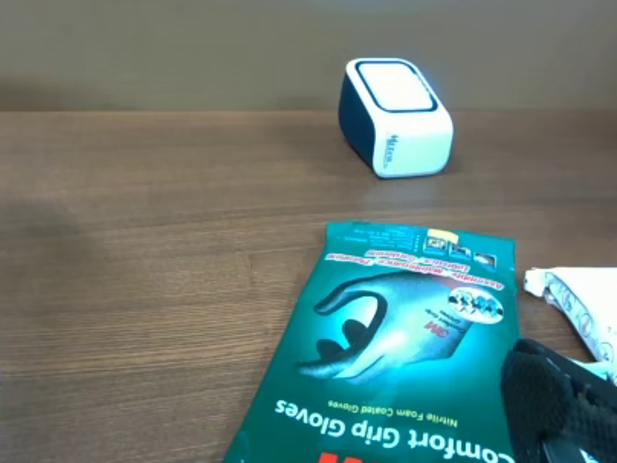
Measured at the fingertips, my distance to the white barcode scanner is 421 millimetres.
For pointing at the packet at 381,391, the required shift in the wrist image is down.
For alignment with the packet at 381,391, the direction of travel is right.
